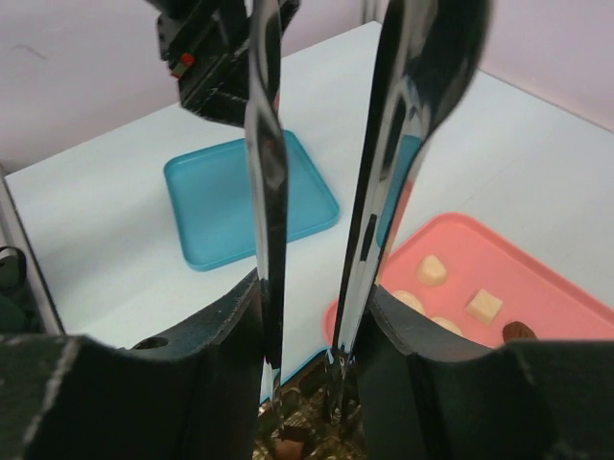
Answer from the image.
Depth-wise, the spot at (41, 36) or the spot at (476, 106): which comes first? The spot at (41, 36).
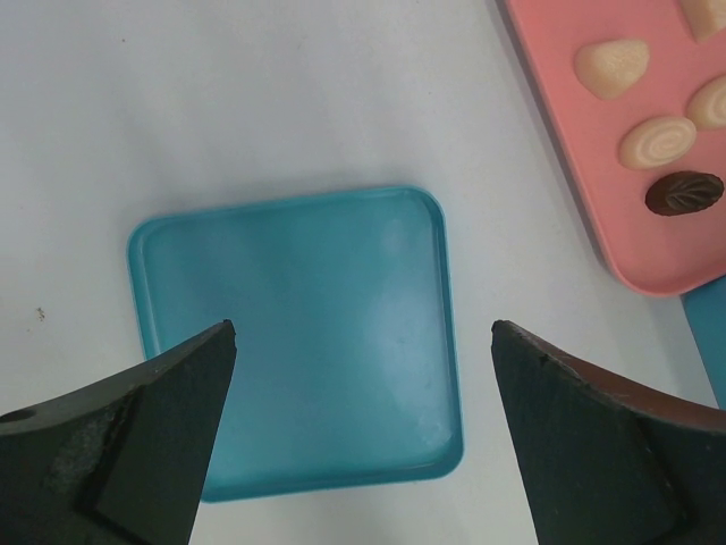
Depth-wise, the spot at (45, 424) or the spot at (641, 237): which comes first? The spot at (45, 424).
